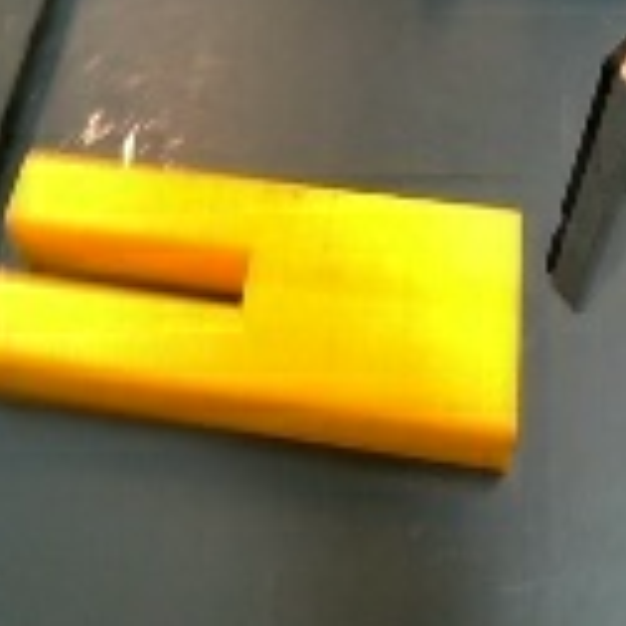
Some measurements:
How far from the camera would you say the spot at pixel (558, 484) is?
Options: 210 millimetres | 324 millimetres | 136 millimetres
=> 210 millimetres
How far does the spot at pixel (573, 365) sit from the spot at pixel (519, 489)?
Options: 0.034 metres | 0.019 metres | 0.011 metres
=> 0.034 metres
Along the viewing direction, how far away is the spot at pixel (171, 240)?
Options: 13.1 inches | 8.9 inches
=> 8.9 inches
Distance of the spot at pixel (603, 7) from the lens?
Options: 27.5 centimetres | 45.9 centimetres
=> 27.5 centimetres
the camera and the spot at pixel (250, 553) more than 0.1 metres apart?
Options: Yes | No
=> Yes
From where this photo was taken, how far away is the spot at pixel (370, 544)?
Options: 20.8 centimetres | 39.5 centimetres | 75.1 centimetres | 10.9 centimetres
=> 20.8 centimetres
